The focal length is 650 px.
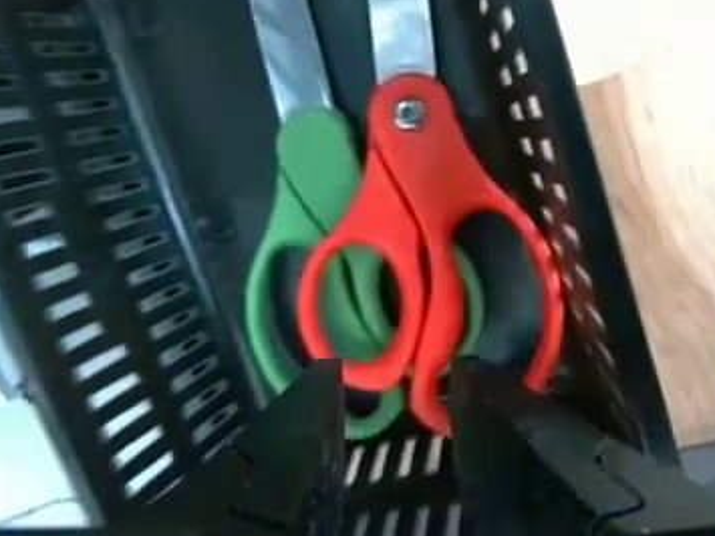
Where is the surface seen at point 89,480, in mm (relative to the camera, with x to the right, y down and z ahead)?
(-54, 43, 129)

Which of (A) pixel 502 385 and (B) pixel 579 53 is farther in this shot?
(B) pixel 579 53

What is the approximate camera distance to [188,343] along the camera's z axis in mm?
162

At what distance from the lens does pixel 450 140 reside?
0.430ft

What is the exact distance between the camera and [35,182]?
134 millimetres

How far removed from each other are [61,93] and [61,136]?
0.034ft

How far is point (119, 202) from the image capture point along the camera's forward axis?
0.502 ft

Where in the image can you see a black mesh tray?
(59, 226)

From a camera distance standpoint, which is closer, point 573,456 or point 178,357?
point 573,456

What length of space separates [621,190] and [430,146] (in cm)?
4.3

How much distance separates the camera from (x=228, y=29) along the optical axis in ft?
0.49

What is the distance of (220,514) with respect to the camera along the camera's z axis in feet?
0.20

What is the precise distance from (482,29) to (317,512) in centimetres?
10.0

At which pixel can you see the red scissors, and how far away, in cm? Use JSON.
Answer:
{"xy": [492, 327], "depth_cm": 14.7}

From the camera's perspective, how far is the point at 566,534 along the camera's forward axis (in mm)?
69

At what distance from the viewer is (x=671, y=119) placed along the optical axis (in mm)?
134

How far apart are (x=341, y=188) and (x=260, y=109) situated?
0.094ft

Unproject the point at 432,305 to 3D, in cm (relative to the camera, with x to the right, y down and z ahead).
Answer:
(1.6, 0.8, 13.9)

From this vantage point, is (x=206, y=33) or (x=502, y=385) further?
(x=206, y=33)
